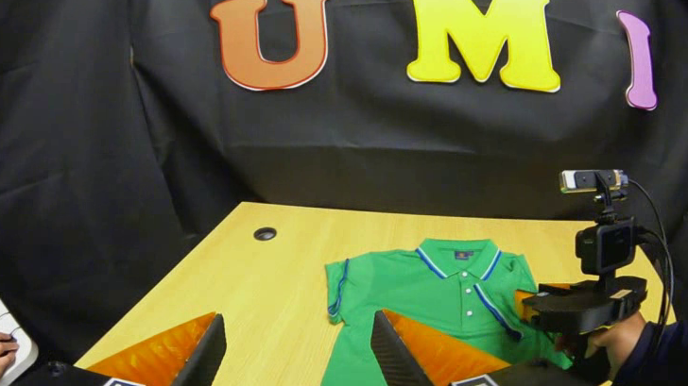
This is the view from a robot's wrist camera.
Let me know the depth of pixel [352, 272]. (Unit: meters) Number only.
Answer:
0.517
Looking at this photo, what's the depth of pixel [245, 1] in meters? Number only.
Answer:
0.554
Could you estimate how much farther pixel [266, 50] is from the camera than pixel [412, 285] in meters? Number only.
Answer:
0.117
What's the camera depth reading for pixel [266, 176] in meters? Number only.
Answer:
0.720
Which one is closer to the lens, pixel [246, 364] or pixel [157, 139], in this image?
Answer:
pixel [246, 364]
Please compute the straight-line distance between pixel [157, 139] and pixel [266, 176]. (Unit: meters) Number only.
Answer:
0.312
